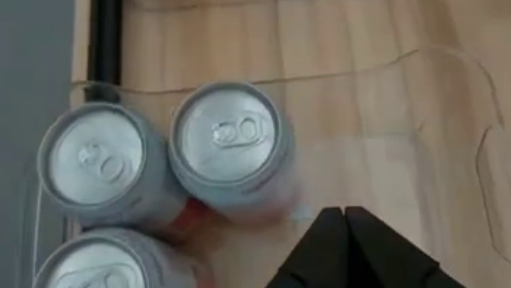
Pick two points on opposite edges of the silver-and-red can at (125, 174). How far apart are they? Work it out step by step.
Real span ≈ 5.5 cm
Endpoints: (79, 221), (163, 137)
Span in pixels = sqrt((163 - 79)^2 + (221 - 137)^2) = 119 px
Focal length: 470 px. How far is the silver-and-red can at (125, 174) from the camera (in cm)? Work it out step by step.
Distance from the camera = focal length * real span / span in pixels = 470 * 5.5 / 119 = 21.7 cm
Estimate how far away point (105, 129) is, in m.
0.229
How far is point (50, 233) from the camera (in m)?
0.365
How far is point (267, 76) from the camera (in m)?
0.369
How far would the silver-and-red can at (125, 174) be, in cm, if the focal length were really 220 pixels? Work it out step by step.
Distance from the camera = focal length * real span / span in pixels = 220 * 5.5 / 119 = 10.2 cm
